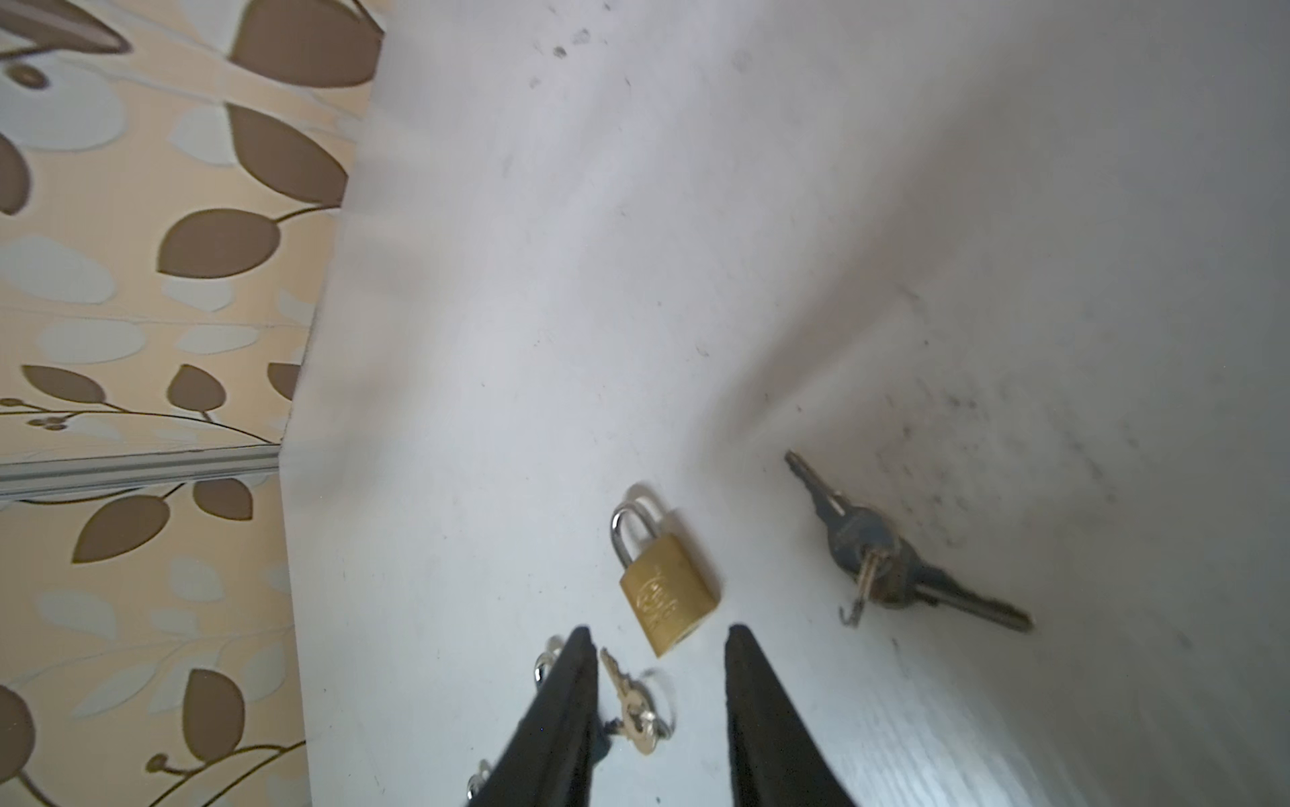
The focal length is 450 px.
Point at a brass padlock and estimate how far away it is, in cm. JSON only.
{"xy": [665, 590], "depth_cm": 13.1}
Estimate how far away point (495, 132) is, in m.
0.22
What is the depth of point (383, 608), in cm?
34.6
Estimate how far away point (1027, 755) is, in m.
0.08
